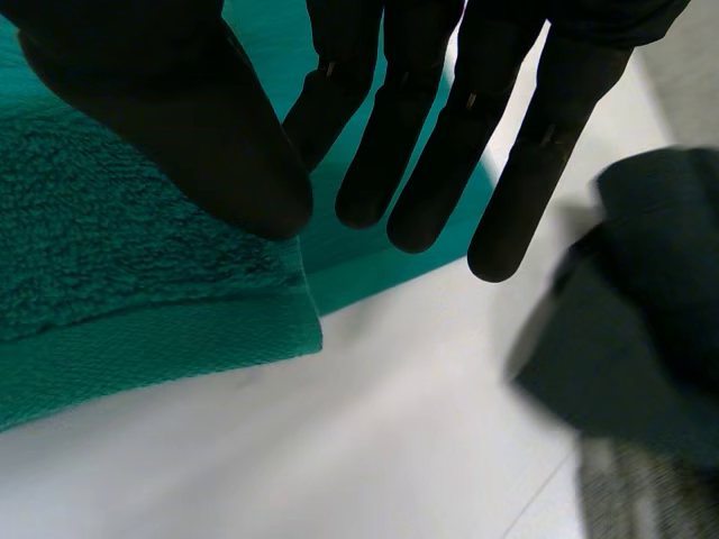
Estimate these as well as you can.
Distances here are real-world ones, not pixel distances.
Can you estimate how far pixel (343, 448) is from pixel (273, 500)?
4.1 cm
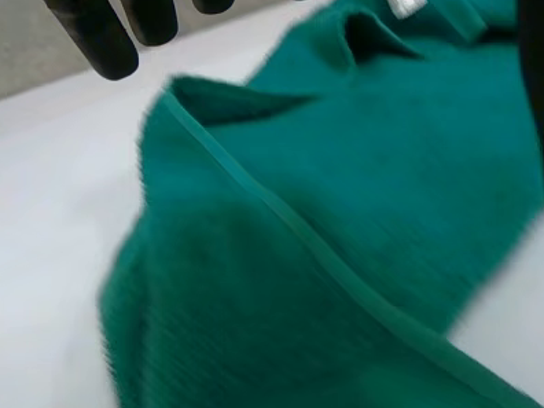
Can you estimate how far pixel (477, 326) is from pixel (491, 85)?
18.5 cm
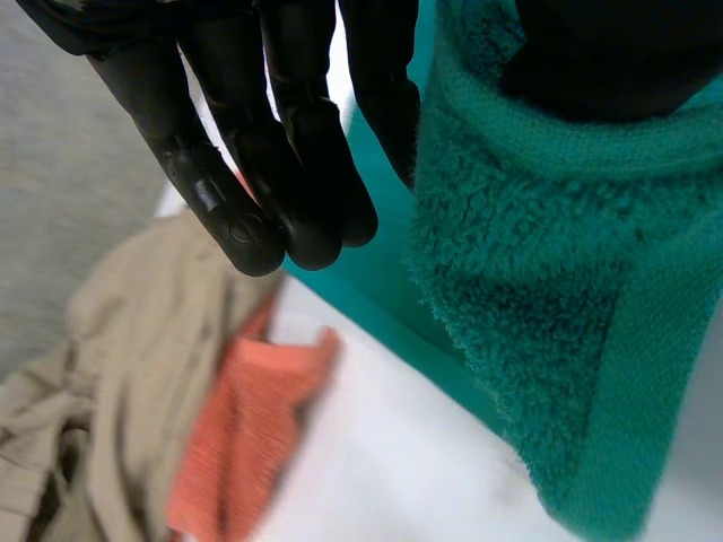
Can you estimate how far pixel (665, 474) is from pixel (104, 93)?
63.2 cm
